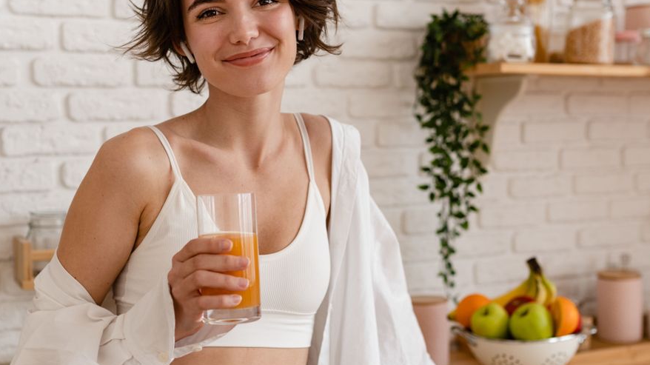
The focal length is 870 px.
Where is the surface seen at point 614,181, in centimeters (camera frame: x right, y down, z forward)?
(83, 0, 251)

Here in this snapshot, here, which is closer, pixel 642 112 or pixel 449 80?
pixel 449 80

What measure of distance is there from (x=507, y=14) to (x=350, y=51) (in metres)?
0.38

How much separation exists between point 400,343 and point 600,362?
0.81m

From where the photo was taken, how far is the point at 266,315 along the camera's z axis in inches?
53.3

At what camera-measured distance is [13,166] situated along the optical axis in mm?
1819

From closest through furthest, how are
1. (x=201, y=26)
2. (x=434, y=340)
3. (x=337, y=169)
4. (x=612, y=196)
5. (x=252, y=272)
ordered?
(x=252, y=272)
(x=201, y=26)
(x=337, y=169)
(x=434, y=340)
(x=612, y=196)

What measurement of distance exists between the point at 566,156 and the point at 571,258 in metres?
0.29

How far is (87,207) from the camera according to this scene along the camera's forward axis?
4.00ft

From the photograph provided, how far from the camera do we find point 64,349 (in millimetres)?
1163

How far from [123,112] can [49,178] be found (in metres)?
0.22

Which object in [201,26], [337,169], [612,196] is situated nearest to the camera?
[201,26]

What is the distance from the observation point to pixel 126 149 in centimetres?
125

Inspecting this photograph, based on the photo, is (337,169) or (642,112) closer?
(337,169)

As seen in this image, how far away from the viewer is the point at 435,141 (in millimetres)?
2165

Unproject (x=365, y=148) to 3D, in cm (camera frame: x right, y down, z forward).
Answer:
(10, -9, 217)

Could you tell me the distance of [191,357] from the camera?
1.30 meters

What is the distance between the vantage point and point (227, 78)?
1.26m

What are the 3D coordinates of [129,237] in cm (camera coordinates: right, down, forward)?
(-28, 8, 125)

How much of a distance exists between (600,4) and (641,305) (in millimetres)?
800

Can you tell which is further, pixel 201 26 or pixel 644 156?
pixel 644 156

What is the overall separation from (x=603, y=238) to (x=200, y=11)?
5.37ft

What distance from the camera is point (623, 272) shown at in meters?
2.36
